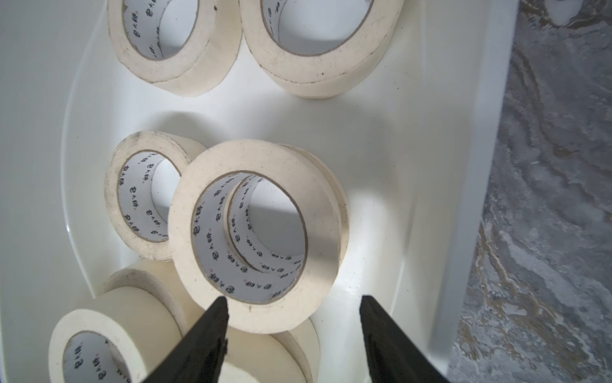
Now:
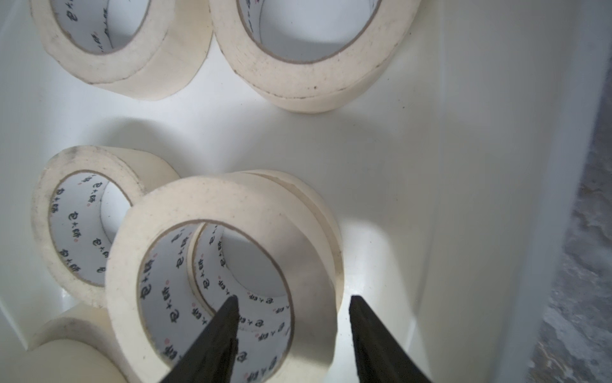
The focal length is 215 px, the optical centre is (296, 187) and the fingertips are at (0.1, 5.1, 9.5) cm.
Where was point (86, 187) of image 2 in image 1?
[143, 166]
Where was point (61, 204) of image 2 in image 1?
[125, 178]
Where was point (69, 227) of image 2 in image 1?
[130, 198]
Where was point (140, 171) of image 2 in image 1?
[187, 149]
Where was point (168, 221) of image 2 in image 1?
[214, 173]
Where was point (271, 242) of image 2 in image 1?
[290, 184]
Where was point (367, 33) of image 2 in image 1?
[362, 29]
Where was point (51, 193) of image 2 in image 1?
[120, 170]
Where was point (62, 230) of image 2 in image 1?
[126, 200]
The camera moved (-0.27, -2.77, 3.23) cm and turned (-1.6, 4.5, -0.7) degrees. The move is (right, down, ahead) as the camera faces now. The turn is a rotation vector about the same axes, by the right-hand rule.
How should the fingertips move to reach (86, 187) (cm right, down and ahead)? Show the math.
Same point in image 1: (143, 166)
Lens distortion: small, but non-square pixels can throw off triangulation
Depth by eye ≈ 17.6 cm
Right of the camera = (x − centre x) × depth / focal length = (86 − 296) × 17.6 / 215 = -17.2 cm
Down from the camera = (y − centre y) × depth / focal length = (187 − 187) × 17.6 / 215 = 0.0 cm
From the fingertips = (right, down, depth) − fingertips = (-17.2, 0.0, 17.6) − (0.1, 5.1, 9.5) = (-17.3, -5.1, 8.1) cm
Between the fingers? no
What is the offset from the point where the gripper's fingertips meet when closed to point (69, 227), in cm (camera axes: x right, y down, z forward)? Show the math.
Same point in image 1: (130, 198)
Lens distortion: small
Without the rotation = (130, 198) rotated by (1.6, -4.5, 0.7) degrees = (101, 190)
Disparity in y = 190 − 227 = -37 px
Pixels from centre = 190 − 187 = 3 px
Depth = (focal length × move down − pixels from centre × move ahead) / disparity = (215 × (-2.77) − 3 × 3.23) / (-37) = (-595.55 − 9.69) / (-37) = -605.24 / (-37) = 16.4 cm
Right of the camera ≈ -17.3 cm
Down from the camera ≈ 2.9 cm
From the fingertips = (right, down, depth) − fingertips = (-17.3, 2.9, 16.4) − (0.1, 5.1, 9.5) = (-17.4, -2.2, 6.9) cm
Between the fingers? no
